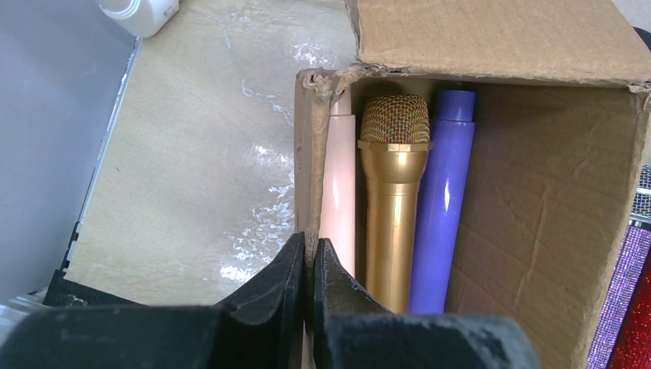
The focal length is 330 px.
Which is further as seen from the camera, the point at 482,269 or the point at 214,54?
the point at 214,54

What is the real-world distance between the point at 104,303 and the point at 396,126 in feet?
1.062

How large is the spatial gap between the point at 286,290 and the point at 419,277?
183 mm

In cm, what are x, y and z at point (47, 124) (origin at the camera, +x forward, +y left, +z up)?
(28.8, 24.8, 5.4)

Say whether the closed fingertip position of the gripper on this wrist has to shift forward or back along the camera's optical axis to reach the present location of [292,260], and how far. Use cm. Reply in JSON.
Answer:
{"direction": "back", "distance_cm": 4.2}

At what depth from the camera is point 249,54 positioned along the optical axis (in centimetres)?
31.5

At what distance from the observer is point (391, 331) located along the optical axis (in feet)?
0.105

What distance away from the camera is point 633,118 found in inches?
5.59

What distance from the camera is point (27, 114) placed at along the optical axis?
270 millimetres

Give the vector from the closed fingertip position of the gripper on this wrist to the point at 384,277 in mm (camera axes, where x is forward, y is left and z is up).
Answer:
(80, -45, -39)

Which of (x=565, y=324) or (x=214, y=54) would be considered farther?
(x=214, y=54)

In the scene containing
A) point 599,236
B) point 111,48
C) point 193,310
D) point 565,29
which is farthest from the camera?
point 111,48

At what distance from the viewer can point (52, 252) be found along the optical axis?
325 mm

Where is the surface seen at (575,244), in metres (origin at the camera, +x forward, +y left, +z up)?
(0.171, -0.128, -0.030)

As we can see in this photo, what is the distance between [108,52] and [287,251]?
315 millimetres

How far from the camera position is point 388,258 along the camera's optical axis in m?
0.225

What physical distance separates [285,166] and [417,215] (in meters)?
0.137

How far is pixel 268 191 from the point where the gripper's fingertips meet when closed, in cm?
18.0

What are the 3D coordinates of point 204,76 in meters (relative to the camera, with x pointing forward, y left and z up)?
(0.314, 0.120, 0.104)

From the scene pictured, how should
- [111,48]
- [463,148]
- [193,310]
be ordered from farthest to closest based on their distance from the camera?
[111,48], [463,148], [193,310]

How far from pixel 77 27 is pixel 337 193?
0.278 metres

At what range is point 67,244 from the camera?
32.7 cm

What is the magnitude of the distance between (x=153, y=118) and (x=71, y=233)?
142 mm

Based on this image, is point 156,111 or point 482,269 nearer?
point 482,269

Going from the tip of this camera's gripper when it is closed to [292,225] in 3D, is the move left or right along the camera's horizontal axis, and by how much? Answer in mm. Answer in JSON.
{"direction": "left", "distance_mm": 29}

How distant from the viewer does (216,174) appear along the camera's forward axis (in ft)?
1.042

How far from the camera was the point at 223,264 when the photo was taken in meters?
0.321
